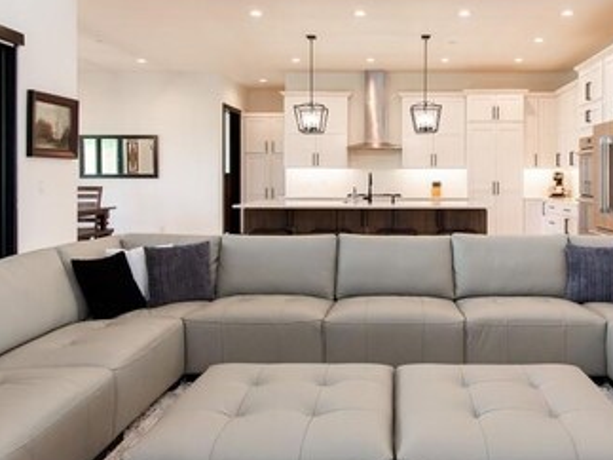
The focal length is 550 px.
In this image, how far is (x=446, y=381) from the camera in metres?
2.21

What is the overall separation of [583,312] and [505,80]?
241 inches

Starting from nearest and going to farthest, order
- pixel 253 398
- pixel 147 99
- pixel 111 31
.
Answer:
pixel 253 398, pixel 111 31, pixel 147 99

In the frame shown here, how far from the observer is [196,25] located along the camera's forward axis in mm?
6101

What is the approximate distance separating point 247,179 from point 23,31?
5.90 m

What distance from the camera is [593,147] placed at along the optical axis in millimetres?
5656

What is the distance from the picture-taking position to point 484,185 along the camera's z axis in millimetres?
8015

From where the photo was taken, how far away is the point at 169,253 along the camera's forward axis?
3745mm

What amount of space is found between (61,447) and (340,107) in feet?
22.6

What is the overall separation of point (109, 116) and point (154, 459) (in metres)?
8.35

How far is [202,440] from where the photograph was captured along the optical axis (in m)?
1.86

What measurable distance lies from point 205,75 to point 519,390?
26.2ft

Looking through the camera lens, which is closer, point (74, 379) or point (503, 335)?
point (74, 379)

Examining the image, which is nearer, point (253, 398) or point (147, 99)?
point (253, 398)

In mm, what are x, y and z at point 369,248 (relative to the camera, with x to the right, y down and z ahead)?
(448, 115, 3769)

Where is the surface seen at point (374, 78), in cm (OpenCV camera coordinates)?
(110, -240, 838)

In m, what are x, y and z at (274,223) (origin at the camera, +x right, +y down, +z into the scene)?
(-0.35, -0.10, 6.76)

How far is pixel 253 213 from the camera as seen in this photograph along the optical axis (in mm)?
6870

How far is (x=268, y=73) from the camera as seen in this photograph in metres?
8.94

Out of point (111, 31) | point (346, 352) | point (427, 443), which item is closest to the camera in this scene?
point (427, 443)

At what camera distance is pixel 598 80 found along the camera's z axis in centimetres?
546

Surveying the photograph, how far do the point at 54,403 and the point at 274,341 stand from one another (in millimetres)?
1284

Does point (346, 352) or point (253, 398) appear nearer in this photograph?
point (253, 398)
